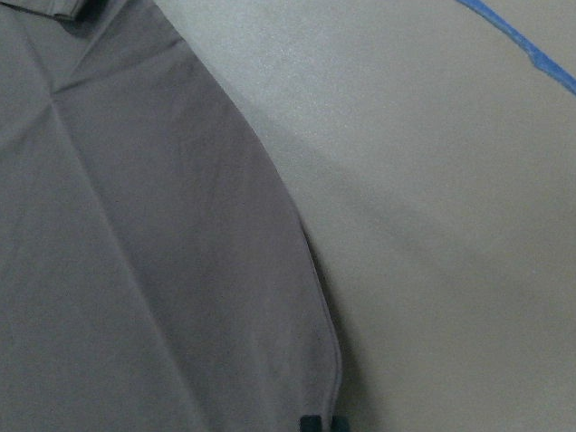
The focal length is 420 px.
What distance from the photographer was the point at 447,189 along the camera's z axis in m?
0.242

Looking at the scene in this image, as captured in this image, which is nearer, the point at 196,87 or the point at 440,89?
the point at 440,89

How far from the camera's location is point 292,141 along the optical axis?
27.0 cm

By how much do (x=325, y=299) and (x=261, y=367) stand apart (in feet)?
0.179

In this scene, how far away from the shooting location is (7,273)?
0.975 ft

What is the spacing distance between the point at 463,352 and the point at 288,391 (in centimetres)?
9.8

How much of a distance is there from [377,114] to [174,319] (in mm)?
180

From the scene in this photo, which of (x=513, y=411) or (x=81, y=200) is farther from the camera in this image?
(x=81, y=200)

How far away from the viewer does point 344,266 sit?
0.247 metres

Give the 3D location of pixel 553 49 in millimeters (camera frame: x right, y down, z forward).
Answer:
(156, -98, 245)

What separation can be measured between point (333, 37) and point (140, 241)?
187 mm

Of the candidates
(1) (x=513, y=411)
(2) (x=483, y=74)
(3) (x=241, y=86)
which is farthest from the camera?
(3) (x=241, y=86)

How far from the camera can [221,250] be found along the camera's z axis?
0.265 m

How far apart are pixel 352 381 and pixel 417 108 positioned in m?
0.165

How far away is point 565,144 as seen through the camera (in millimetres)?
233

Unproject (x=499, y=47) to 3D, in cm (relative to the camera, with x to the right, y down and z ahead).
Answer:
(12.8, -10.2, 25.2)

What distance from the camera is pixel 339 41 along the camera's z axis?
0.277 m

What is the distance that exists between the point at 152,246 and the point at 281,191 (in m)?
0.093

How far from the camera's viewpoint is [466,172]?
242 millimetres

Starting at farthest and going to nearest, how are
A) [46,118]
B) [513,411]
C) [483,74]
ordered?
[46,118], [483,74], [513,411]

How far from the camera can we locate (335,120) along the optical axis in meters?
0.266

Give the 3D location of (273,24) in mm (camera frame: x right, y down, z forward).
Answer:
(-10, -133, 291)
